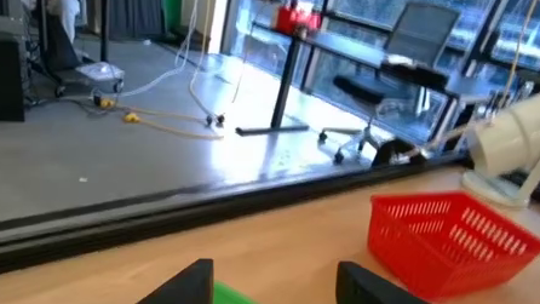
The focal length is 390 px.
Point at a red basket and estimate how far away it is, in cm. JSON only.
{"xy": [482, 242], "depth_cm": 44.0}
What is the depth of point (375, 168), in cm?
58.9
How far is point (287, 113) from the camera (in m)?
3.64
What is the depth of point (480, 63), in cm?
318.2
